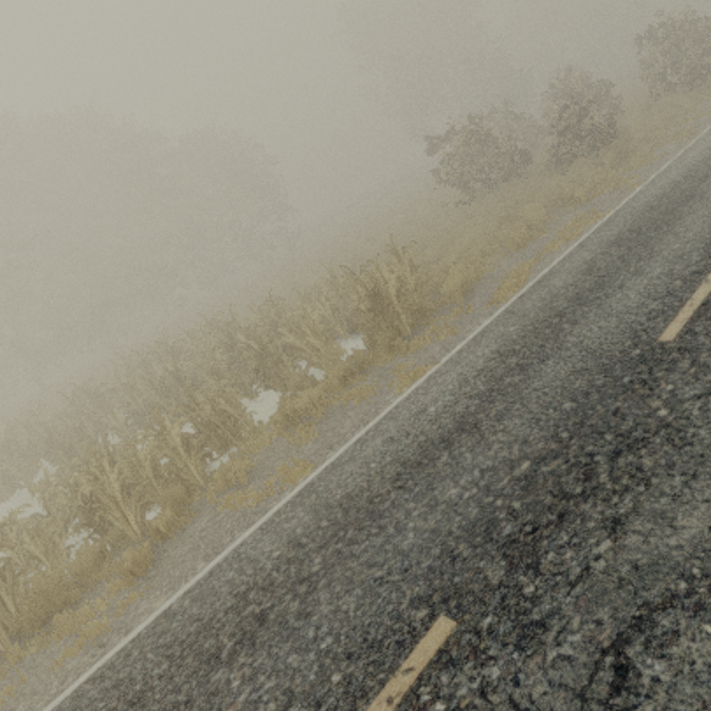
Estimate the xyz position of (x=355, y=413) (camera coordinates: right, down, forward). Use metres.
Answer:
(-0.03, 0.92, 9.84)

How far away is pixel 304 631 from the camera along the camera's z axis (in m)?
5.30

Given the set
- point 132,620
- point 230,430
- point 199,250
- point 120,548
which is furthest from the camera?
point 199,250

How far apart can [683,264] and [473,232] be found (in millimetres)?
9666

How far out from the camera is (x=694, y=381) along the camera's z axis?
5.77 metres

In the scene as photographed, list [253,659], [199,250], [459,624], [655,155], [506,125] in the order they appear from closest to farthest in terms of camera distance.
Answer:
[459,624] → [253,659] → [655,155] → [506,125] → [199,250]

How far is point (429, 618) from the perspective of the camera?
4.74m

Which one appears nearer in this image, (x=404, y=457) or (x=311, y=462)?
(x=404, y=457)

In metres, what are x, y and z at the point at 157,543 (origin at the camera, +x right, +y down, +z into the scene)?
(-3.07, 2.81, 8.97)

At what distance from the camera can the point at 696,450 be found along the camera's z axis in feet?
16.3

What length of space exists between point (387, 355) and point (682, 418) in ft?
21.8

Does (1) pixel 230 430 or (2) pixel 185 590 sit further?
(1) pixel 230 430

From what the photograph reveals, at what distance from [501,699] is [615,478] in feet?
6.87

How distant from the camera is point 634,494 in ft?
16.0

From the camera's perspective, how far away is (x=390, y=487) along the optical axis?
675 centimetres

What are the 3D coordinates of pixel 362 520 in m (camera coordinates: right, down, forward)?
(0.06, 1.73, 6.42)

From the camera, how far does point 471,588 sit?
4798 mm

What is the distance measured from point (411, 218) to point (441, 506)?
23706 millimetres

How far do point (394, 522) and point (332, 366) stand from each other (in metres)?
6.33

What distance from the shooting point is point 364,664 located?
15.3 feet
